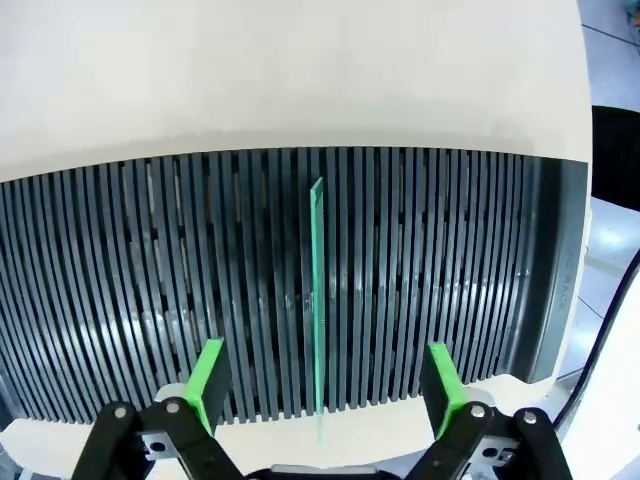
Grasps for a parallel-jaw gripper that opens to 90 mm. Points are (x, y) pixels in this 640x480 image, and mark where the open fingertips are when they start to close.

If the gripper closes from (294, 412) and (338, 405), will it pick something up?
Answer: No

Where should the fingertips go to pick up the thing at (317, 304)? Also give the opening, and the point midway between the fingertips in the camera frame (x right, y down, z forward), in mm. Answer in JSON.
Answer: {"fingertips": [[293, 317], [339, 312]], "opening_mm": 28, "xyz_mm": [-2, 39, 210]}

